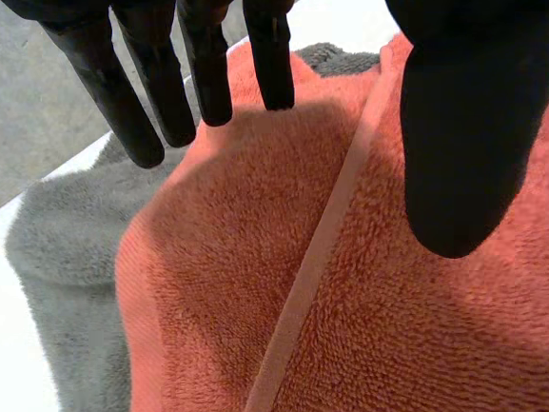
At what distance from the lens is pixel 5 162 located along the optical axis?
20.97 inches

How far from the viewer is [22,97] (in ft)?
1.678

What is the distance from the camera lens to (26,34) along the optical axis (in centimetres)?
48.6

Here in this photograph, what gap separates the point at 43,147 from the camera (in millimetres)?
548

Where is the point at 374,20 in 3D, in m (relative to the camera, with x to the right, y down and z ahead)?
(0.121, -0.225, 0.454)

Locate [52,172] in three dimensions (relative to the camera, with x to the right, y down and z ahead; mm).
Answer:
(-337, -51, 563)

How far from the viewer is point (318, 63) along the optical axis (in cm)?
27.7

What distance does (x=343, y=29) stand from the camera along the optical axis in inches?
18.73

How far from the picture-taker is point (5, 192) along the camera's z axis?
548mm

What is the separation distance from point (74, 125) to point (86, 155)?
4.8 cm

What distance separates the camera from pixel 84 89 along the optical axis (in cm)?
54.3

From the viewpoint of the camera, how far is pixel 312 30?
516mm

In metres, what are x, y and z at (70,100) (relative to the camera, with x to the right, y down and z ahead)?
(-0.296, -0.154, 0.539)
